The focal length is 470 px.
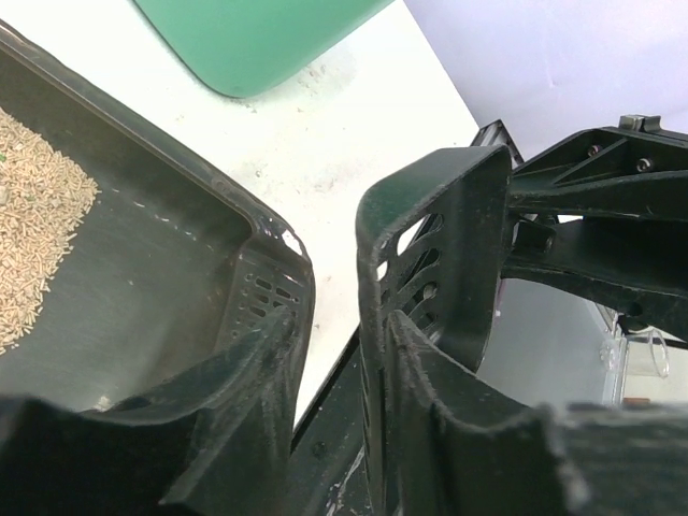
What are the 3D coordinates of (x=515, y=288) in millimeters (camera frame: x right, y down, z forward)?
(264, 47, 706)

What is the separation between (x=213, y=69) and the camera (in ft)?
1.289

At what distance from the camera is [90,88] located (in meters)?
0.255

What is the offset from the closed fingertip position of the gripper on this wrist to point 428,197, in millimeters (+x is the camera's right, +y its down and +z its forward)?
(27, -37, -7)

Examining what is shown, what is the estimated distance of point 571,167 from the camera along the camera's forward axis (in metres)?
0.225

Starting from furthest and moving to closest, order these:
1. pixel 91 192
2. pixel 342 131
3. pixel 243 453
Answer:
pixel 342 131 → pixel 91 192 → pixel 243 453

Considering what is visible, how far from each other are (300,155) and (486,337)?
1.036 ft

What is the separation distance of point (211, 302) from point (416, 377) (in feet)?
1.000

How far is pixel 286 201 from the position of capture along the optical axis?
44.7 cm

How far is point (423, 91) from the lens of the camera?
654mm

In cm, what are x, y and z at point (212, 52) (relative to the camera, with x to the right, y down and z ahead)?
(-10.6, -16.7, 38.0)

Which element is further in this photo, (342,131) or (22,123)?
(342,131)

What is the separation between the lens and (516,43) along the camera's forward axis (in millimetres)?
669

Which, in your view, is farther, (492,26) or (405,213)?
(492,26)

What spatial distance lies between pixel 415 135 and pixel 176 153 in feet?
1.294

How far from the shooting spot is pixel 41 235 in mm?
297

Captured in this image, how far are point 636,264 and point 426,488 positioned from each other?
0.187 m

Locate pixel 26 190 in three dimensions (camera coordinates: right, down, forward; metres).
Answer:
(-0.198, -0.042, 0.294)

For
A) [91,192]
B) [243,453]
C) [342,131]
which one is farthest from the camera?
[342,131]

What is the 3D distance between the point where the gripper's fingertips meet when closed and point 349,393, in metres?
0.315

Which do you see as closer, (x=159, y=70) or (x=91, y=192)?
(x=91, y=192)

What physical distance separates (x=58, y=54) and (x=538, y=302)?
0.699 m

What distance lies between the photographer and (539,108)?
0.713m

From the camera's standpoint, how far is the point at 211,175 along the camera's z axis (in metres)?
0.302

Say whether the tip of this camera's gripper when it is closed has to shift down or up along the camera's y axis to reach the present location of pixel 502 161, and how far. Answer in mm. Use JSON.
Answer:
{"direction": "up", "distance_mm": 55}

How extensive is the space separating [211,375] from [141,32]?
38.6 cm

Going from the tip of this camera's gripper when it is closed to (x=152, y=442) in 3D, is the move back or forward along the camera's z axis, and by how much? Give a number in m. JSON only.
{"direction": "back", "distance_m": 0.098}
